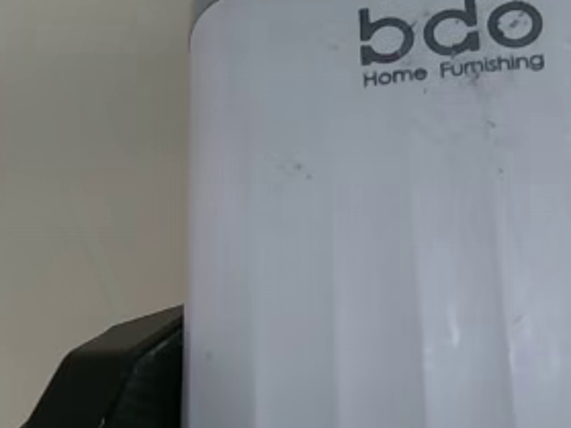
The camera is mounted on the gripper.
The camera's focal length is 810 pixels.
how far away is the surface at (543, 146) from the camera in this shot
roughly 0.076 metres

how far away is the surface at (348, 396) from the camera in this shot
roughly 0.070 metres

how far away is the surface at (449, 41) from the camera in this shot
roughly 0.083 metres

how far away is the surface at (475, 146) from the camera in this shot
roughly 0.078 metres

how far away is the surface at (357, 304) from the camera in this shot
roughly 0.074 metres

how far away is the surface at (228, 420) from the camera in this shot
roughly 0.073 metres

